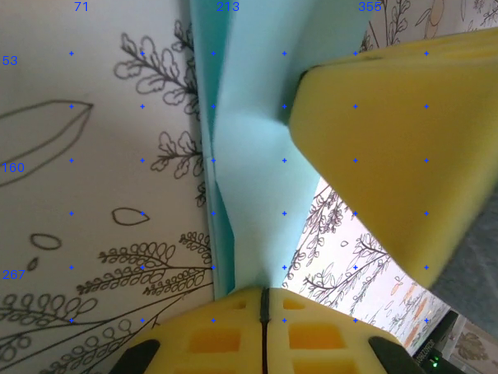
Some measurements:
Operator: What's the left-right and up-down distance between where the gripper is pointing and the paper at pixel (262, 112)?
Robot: 0.1 centimeters to the left and 5.7 centimeters up
